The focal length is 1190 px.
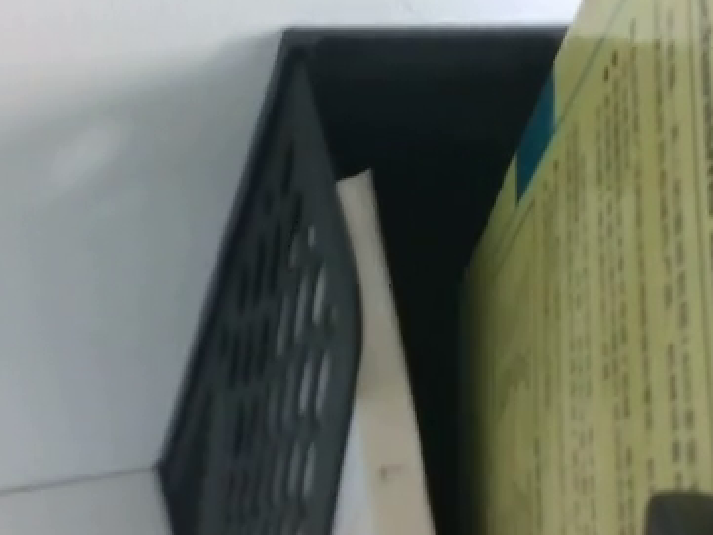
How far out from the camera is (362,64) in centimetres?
31.9

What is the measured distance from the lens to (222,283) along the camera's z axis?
394mm

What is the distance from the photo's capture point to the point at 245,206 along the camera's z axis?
0.360 m

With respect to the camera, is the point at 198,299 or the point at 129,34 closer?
the point at 129,34

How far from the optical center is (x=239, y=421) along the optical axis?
384mm

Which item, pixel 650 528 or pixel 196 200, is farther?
pixel 196 200

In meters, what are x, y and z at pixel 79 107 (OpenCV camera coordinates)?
(-0.074, -0.043, 0.322)

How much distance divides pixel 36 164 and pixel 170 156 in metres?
0.038

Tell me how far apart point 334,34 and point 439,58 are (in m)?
0.030

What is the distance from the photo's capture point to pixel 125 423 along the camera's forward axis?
1.604 ft

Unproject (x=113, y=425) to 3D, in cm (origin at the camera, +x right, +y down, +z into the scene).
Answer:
(-9.9, 6.5, 48.8)

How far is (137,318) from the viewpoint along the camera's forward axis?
0.421 metres

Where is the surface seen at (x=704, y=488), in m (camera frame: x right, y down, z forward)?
(0.032, 0.021, 0.111)

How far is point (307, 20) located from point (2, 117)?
84 millimetres

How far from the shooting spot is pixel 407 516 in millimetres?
269

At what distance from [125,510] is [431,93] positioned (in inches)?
10.85

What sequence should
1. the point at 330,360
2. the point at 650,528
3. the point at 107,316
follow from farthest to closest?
the point at 107,316 → the point at 330,360 → the point at 650,528

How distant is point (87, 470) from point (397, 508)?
0.282 meters

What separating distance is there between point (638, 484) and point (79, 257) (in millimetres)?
276

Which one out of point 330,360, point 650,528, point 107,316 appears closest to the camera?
point 650,528

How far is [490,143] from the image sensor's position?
1.167 feet

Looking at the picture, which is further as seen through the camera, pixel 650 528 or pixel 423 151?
pixel 423 151

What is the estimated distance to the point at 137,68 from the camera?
1.037ft
